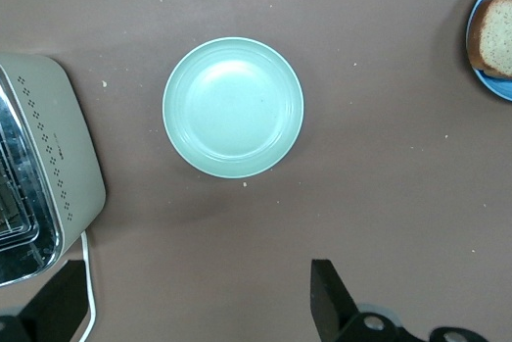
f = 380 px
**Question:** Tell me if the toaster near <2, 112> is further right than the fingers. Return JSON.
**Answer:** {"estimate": false}

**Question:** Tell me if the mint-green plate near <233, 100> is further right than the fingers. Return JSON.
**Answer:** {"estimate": true}

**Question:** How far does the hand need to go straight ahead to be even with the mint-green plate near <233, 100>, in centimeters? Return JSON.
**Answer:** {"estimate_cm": 39.3}

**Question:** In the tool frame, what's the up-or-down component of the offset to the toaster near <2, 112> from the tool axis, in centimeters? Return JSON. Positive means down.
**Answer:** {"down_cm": -5.5}

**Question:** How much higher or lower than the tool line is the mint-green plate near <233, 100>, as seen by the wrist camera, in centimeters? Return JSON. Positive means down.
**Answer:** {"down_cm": -6.2}

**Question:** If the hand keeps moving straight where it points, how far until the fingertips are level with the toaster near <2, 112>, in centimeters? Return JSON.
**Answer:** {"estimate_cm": 21.4}

